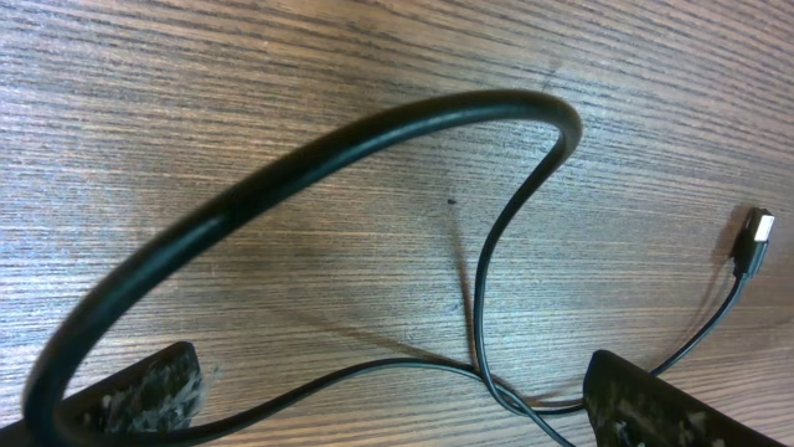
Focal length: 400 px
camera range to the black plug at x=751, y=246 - 0.19 meters
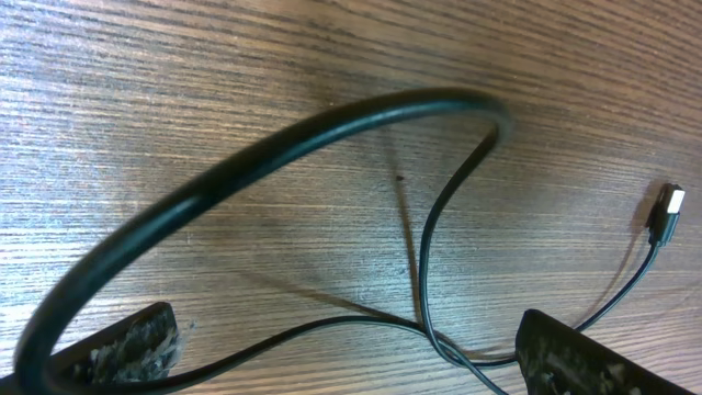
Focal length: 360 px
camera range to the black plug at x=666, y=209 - 0.19 meters
